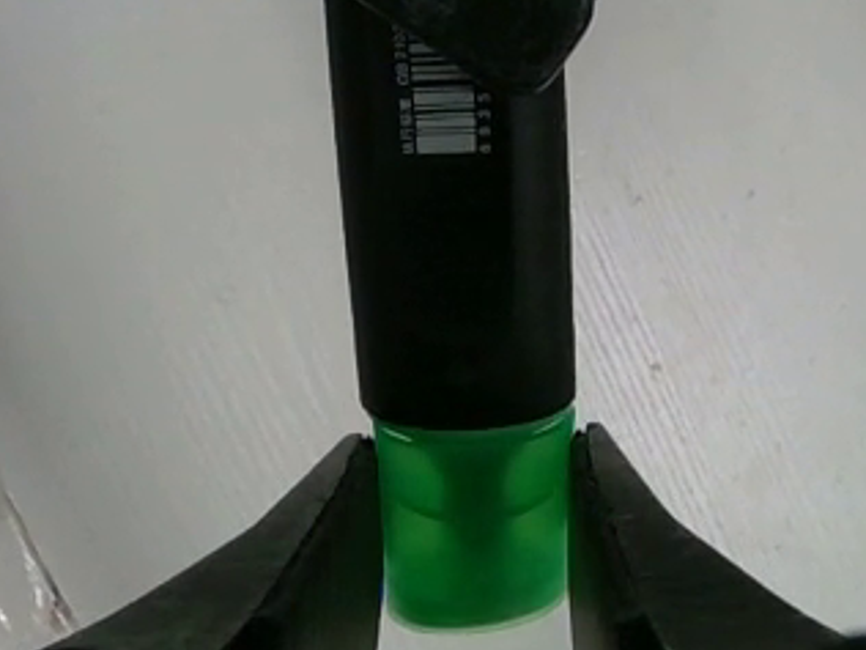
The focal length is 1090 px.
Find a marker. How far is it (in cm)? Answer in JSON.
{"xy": [450, 163], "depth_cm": 12.6}
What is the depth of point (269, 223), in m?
0.398
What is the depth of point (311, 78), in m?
0.400
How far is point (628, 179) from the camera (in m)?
0.437
